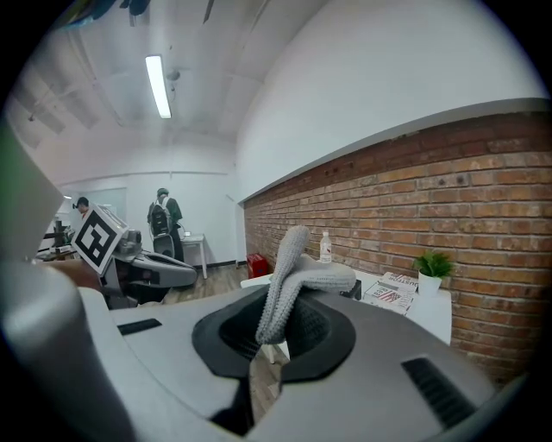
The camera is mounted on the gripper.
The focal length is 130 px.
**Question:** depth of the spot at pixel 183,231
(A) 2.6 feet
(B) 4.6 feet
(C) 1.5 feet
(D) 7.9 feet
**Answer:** D

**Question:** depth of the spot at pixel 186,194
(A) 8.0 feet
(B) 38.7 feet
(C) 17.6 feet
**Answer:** A

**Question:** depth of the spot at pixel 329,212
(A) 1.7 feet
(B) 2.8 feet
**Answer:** B

